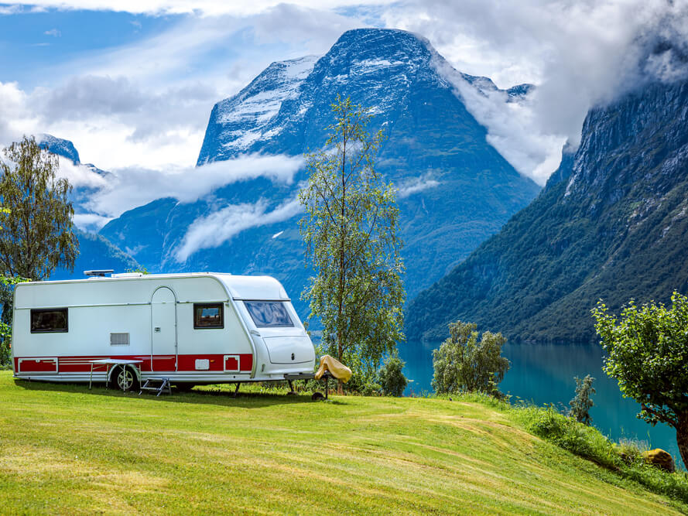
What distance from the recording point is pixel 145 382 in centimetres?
1883

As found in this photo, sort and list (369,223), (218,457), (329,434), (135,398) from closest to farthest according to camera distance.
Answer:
(218,457), (329,434), (135,398), (369,223)

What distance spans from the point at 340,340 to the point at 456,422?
11.6 meters

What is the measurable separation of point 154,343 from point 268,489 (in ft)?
36.4

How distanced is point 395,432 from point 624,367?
284 inches

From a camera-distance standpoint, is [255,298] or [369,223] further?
[369,223]

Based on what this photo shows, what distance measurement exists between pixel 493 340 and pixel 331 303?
49235 millimetres

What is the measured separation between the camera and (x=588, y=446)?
57.6 ft

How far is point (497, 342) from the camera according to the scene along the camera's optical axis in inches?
2946

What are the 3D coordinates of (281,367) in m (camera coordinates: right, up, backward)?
(-1.59, -2.76, -18.33)

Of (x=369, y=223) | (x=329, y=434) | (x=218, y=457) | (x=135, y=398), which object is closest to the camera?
(x=218, y=457)

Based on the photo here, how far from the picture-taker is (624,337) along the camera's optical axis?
18.7 m

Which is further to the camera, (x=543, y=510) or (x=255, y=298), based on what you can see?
(x=255, y=298)

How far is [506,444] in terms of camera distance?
16.1 m

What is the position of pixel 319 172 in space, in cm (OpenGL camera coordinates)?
(-98, 339, -2854)

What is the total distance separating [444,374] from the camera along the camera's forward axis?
74.0 m

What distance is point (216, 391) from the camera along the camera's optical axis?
20.1m

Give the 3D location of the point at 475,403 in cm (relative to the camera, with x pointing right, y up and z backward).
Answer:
(400, -443, -2207)

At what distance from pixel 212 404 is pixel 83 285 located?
5399 millimetres

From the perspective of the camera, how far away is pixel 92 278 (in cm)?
2053

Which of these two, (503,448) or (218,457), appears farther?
(503,448)

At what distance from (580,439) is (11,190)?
33.7 meters

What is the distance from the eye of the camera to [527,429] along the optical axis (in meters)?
18.2
